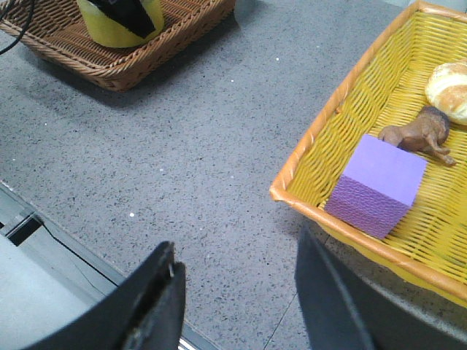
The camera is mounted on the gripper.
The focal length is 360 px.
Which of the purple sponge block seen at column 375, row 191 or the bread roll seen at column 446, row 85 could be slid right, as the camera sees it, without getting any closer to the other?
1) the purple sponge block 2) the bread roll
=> 2
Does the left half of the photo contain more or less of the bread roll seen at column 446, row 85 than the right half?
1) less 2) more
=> 1
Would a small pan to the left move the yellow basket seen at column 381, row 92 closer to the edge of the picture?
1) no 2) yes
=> 2
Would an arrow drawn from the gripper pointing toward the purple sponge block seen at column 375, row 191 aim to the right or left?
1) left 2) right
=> 2
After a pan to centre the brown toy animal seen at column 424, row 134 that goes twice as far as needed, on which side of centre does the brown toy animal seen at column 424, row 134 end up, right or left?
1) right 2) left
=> 2
